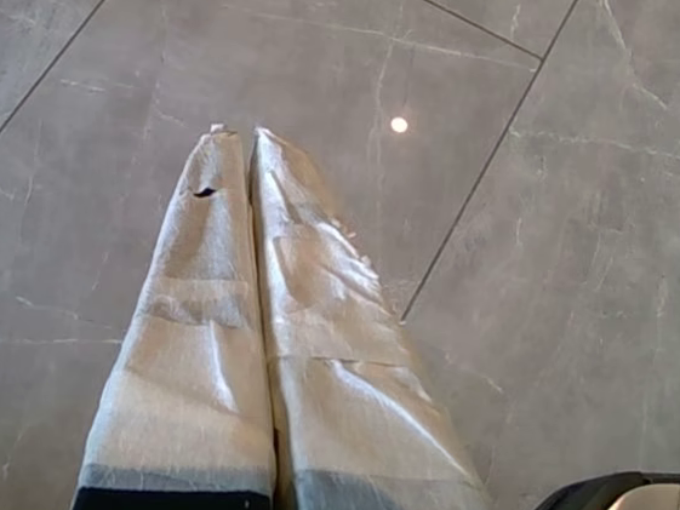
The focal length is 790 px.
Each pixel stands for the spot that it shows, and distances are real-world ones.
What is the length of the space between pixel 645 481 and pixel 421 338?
11.08 inches

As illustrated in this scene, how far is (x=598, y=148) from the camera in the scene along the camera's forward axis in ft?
2.659

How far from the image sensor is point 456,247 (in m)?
0.753

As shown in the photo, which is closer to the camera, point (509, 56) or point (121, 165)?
point (121, 165)

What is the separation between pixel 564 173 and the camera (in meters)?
0.796

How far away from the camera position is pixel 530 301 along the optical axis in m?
0.751

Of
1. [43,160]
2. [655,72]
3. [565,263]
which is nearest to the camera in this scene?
[43,160]

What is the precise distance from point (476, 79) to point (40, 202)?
0.442 metres

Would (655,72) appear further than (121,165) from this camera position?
Yes

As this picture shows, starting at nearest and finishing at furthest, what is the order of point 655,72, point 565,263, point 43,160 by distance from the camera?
point 43,160 < point 565,263 < point 655,72

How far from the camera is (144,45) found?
755mm

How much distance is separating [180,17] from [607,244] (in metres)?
0.458

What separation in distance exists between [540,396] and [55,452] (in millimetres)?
411

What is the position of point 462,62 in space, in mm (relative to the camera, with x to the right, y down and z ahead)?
(118, -193, 813)

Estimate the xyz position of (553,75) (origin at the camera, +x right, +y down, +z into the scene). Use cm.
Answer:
(20.5, -17.9, 82.8)

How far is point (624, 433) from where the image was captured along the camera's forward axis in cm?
73.2

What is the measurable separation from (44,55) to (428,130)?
1.259ft

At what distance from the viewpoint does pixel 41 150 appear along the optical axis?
2.302 feet

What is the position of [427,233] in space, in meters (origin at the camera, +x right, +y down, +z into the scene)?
(0.075, -0.021, 0.751)

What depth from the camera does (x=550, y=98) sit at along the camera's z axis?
2.684ft

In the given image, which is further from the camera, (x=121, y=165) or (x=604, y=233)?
(x=604, y=233)

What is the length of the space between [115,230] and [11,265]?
9.9cm

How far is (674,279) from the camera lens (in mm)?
783
